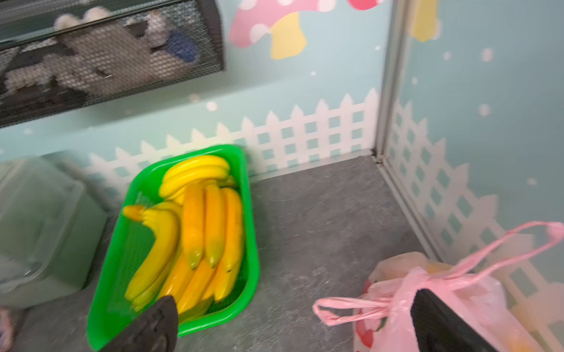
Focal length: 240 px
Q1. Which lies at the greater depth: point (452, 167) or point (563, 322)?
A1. Point (452, 167)

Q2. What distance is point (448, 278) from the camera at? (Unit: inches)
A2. 10 inches

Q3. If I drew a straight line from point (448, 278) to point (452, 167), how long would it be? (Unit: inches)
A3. 9 inches

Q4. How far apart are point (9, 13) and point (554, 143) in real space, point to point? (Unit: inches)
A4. 28 inches

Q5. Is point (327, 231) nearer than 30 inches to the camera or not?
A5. Yes

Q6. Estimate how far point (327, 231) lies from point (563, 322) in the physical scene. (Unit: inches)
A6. 13 inches

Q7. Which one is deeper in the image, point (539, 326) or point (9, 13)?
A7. Point (9, 13)

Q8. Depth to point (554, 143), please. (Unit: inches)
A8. 9 inches

